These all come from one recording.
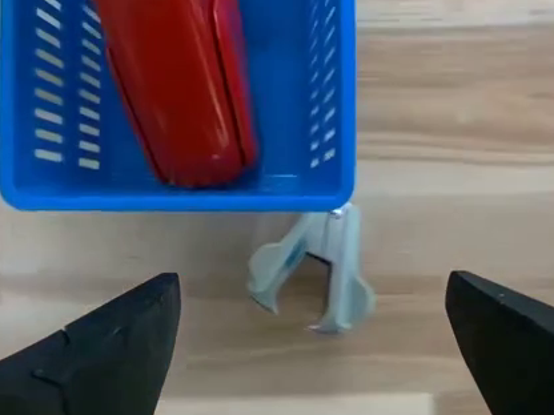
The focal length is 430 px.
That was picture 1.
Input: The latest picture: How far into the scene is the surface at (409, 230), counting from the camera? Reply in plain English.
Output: From the lens, the surface at (409, 230) is about 0.196 m away.
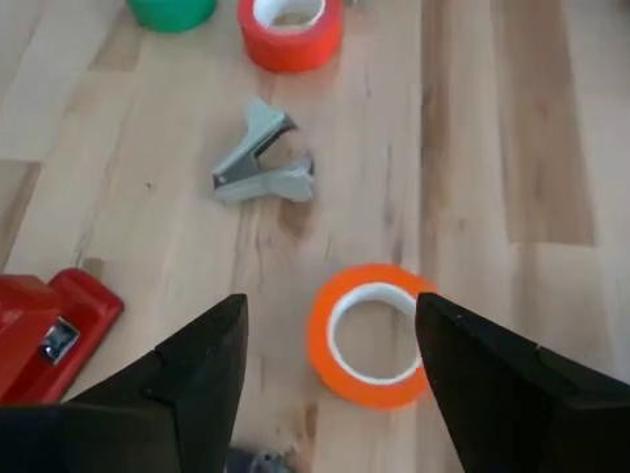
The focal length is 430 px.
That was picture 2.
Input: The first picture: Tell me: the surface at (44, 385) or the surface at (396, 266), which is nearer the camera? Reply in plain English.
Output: Between the surface at (44, 385) and the surface at (396, 266), the one closer to the camera is the surface at (44, 385).
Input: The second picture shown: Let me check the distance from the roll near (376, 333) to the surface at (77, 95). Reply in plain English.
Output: The roll near (376, 333) and the surface at (77, 95) sit about 0.234 m from each other.
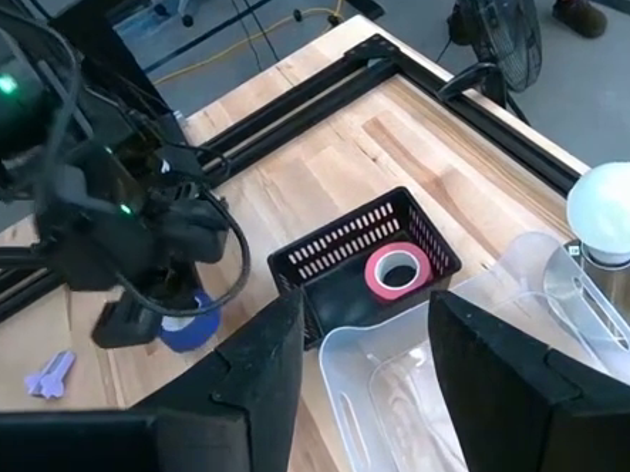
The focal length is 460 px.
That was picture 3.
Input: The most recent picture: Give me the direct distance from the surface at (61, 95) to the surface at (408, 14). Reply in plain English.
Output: Straight-line distance, the surface at (61, 95) to the surface at (408, 14): 2.137 m.
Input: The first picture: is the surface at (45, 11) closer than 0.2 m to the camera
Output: Yes
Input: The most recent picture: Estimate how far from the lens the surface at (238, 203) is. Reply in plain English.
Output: The camera sees the surface at (238, 203) at a depth of 0.599 m.
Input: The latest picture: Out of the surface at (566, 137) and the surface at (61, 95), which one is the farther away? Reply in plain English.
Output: Between the surface at (566, 137) and the surface at (61, 95), the more distant from the lens is the surface at (566, 137).
